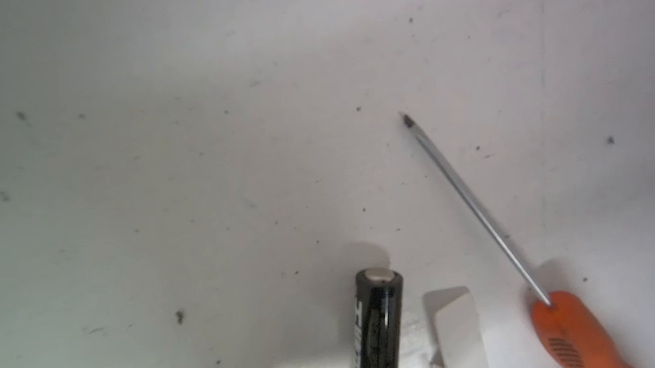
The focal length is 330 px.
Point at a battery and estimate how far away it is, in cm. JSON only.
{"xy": [380, 283], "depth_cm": 9.4}
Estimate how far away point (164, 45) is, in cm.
8.7
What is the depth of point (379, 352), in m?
0.098
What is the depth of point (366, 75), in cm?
9.5
